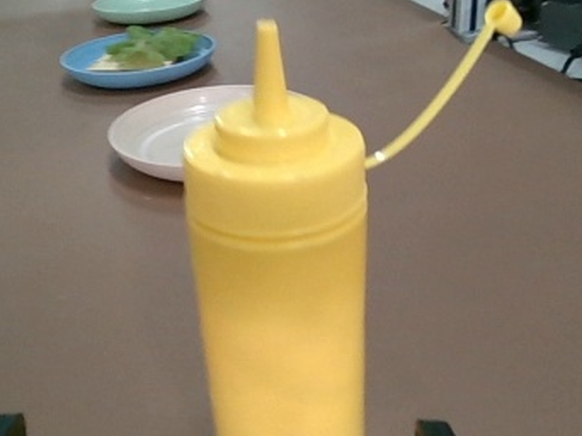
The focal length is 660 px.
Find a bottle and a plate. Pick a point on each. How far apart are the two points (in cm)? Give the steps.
Bottle: at (274, 174), depth: about 19.4 cm
Plate: at (150, 135), depth: about 63.8 cm
Difference in the image plane: about 12.7 cm
Depth difference = 63.8 - 19.4 = 44.4 cm
Total distance = sqrt(difference in the image plane^2 + depth difference^2) = sqrt(12.7^2 + 44.4^2) = 46.2 cm
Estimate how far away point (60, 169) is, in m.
0.600
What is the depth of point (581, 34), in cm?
80.8
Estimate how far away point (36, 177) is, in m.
0.588
